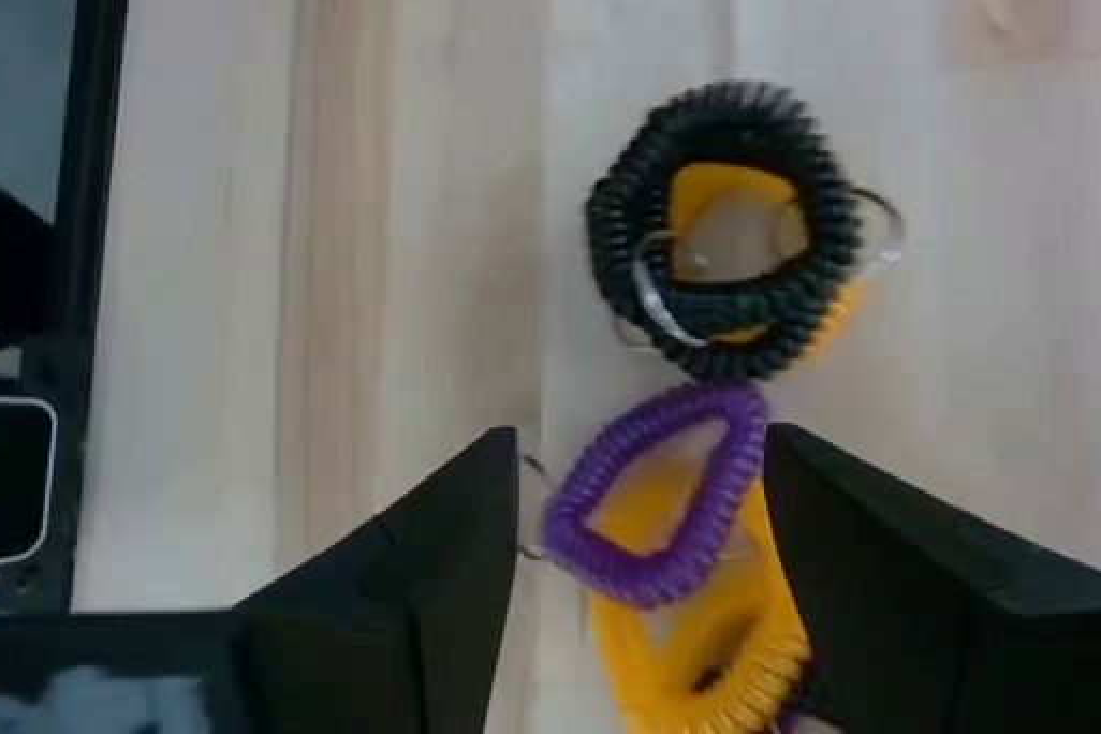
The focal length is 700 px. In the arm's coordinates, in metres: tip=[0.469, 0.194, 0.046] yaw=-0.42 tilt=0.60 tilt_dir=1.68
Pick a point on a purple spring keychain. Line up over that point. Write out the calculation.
Purple spring keychain: pixel (651, 580)
Going straight down, the gripper lands at: (696, 461)
Offset right in the picture ~ -0.008 m
Offset up in the picture ~ -0.022 m
Picture right, in the arm's axes = (cos(yaw), sin(yaw)) = (cos(-0.42), sin(-0.42)) = (0.913, -0.408)
Picture up, in the arm's axes = (-sin(yaw), cos(yaw)) = (0.408, 0.913)
Move = offset right * picture right + offset up * picture up = -0.008 * (0.913, -0.408) + (-0.022) * (0.408, 0.913) = (-0.016, -0.017) m
New position = tip + move = (0.469, 0.194) + (-0.016, -0.017) = (0.453, 0.177) m
Distance to move = sqrt((-0.016)**2 + (-0.017)**2) = 0.023 m
Lined up before the move (within 0.02 m)? 0.023 >= 0.02, so no
